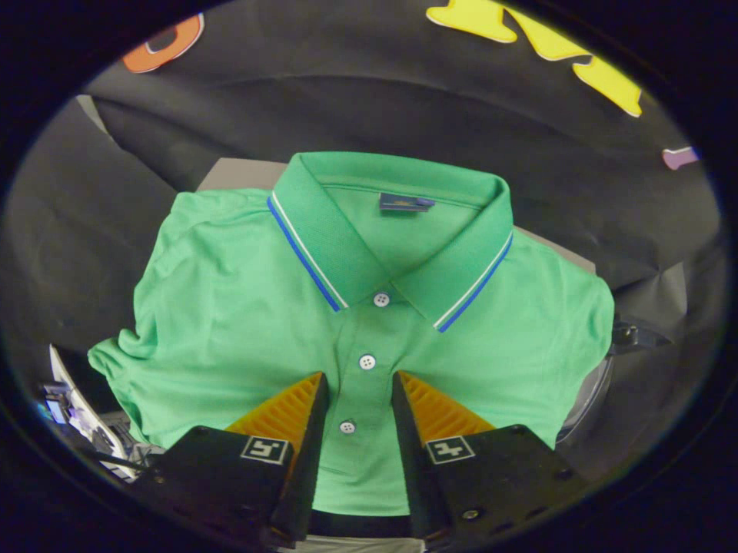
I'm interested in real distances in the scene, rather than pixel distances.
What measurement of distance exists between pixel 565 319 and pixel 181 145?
915 mm

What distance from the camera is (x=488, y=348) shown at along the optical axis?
13.8 centimetres

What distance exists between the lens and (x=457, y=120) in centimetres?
37.3

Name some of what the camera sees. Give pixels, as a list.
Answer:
- dark label [406,201]
- green polo shirt [234,307]
- dark fitting [626,336]

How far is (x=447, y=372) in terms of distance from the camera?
135 mm

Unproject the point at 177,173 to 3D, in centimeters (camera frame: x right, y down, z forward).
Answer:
(-64.0, -40.3, 56.3)

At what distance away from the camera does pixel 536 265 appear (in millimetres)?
150

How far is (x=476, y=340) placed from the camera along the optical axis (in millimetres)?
140

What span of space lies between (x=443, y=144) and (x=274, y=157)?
0.455 metres

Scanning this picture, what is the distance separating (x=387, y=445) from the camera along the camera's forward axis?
0.117 metres

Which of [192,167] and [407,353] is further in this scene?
[192,167]

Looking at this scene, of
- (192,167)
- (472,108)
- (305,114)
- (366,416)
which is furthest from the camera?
(192,167)

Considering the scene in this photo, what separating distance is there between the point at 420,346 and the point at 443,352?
0.051 ft

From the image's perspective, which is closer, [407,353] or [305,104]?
[407,353]

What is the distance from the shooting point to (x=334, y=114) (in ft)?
1.364

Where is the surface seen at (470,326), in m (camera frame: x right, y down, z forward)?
(0.063, 0.035, 0.141)

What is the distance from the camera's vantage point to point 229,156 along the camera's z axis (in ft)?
1.827

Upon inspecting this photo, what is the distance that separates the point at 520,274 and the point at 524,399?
103 mm
